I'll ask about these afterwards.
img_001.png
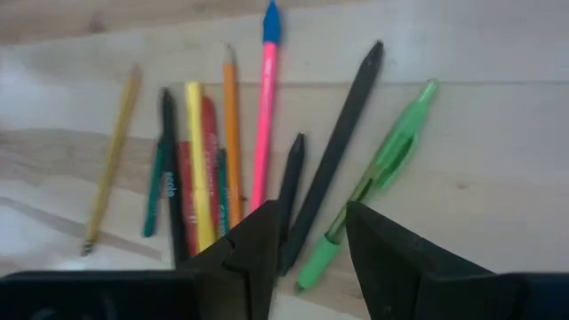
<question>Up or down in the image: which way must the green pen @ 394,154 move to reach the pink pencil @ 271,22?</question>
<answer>up</answer>
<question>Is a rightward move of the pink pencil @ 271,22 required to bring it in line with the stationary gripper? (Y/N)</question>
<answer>Y</answer>
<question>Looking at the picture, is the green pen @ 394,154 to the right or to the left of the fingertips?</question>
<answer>right</answer>
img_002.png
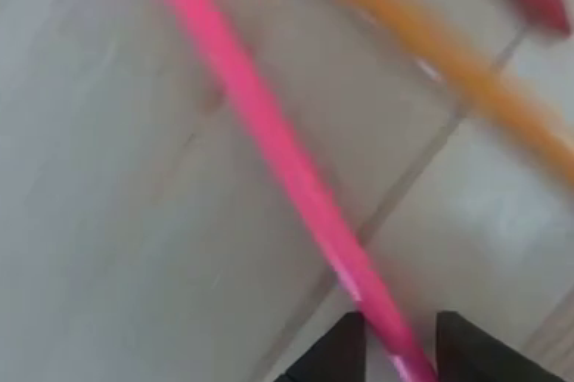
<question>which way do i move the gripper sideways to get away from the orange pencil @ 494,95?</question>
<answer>left</answer>
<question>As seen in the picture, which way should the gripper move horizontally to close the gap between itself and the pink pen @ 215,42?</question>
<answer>left</answer>
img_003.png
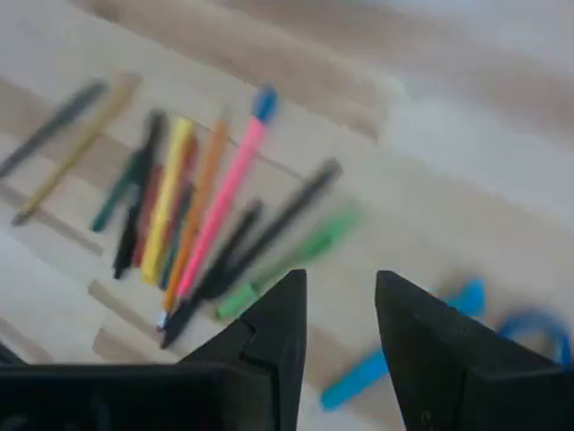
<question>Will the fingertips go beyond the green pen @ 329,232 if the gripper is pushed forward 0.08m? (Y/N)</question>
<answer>N</answer>
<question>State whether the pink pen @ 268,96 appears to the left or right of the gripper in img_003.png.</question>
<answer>left</answer>
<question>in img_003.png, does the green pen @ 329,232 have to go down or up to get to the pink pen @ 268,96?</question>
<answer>up</answer>
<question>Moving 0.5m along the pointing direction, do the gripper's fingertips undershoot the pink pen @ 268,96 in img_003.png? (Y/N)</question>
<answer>N</answer>
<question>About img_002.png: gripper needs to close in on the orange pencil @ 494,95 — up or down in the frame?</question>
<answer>up</answer>
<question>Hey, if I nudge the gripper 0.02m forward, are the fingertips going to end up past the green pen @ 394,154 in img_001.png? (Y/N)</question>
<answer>N</answer>
